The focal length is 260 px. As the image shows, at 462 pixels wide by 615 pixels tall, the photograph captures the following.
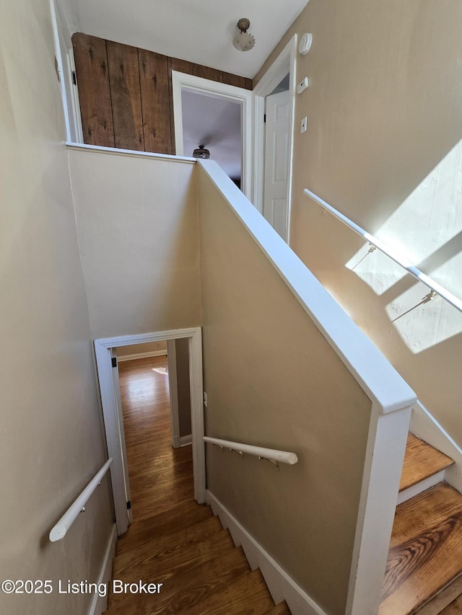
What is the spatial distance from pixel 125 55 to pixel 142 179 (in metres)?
1.68

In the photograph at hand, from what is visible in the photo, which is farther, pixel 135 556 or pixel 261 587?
pixel 135 556

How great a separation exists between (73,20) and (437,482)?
4.11 metres

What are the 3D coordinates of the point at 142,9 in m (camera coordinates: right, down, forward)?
(-0.71, -2.39, 2.07)

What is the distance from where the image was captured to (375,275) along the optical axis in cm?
162

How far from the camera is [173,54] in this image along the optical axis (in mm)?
2506

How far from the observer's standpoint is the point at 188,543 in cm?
192

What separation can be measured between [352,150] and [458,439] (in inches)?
70.9

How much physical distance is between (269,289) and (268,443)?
2.38ft

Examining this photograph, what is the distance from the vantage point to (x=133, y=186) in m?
1.71

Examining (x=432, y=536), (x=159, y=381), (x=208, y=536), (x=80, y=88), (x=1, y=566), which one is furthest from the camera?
(x=159, y=381)

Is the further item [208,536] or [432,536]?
[208,536]

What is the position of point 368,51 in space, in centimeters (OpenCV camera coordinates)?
(83, -155, 156)

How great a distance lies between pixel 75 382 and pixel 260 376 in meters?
0.93

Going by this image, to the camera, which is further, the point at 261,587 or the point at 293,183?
the point at 293,183

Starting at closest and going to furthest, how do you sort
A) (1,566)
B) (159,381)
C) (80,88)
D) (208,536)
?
(1,566)
(208,536)
(80,88)
(159,381)

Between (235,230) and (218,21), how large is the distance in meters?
2.19

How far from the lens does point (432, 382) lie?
1.36 metres

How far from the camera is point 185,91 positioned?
2.82 meters

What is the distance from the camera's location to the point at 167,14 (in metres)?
2.10

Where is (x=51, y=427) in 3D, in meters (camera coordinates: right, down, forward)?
(-0.64, 0.43, 0.92)

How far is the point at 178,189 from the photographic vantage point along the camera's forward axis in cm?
183

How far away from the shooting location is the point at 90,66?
231 centimetres
